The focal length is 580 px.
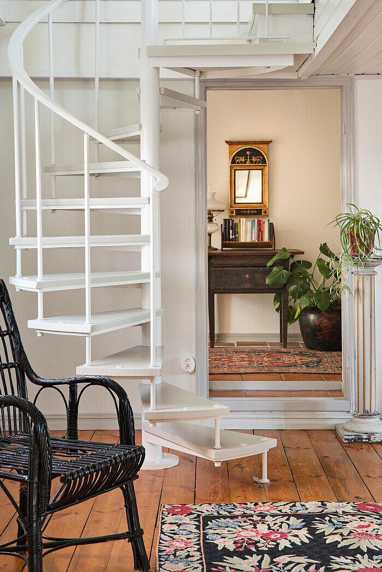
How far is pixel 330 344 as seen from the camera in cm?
593

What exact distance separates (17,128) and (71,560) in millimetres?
2104

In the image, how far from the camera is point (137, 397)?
13.7ft

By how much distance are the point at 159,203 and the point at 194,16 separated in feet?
4.65

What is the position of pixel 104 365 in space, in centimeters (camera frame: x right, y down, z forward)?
(-43, 40, 289)

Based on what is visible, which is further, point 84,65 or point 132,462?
point 84,65

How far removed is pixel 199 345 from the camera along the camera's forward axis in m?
4.16

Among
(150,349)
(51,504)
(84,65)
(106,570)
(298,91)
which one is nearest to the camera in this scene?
(51,504)

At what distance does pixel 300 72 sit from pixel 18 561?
10.8 feet

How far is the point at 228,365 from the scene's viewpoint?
5.66 metres

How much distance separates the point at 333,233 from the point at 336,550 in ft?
15.5

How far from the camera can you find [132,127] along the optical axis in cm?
349

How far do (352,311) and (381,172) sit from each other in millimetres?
1005

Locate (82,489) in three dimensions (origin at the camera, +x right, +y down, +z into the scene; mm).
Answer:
(-371, 698, 1998)

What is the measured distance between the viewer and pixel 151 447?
11.6 ft

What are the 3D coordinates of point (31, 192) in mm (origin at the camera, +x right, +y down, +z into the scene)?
(-1115, -651, 4059)

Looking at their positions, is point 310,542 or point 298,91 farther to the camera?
point 298,91

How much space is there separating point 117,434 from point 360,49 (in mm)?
2942

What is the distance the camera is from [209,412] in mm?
2923

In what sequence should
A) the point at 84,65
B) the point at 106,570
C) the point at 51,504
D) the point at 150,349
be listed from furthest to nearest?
1. the point at 84,65
2. the point at 150,349
3. the point at 106,570
4. the point at 51,504

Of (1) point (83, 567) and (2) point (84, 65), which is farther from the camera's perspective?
(2) point (84, 65)

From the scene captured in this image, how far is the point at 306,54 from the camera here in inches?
137

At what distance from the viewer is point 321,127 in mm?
6532
